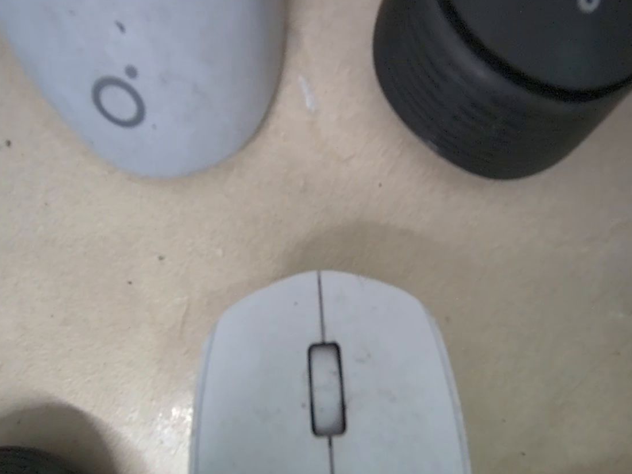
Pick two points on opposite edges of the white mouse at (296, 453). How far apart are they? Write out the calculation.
Physical size: about 5.3 cm
Edge pixels: (192, 453), (467, 453)
Size in pixels = 467 - 192 = 275 px
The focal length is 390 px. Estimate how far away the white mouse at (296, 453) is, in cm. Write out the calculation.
Depth = focal length * physical size / size in pixels = 390 * 5.3 / 275 = 7.5 cm
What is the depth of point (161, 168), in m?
0.103
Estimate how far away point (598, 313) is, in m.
0.108
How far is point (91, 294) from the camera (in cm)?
11.7
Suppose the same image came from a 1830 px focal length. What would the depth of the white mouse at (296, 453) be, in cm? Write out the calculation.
Depth = focal length * physical size / size in pixels = 1830 * 5.3 / 275 = 35.3 cm
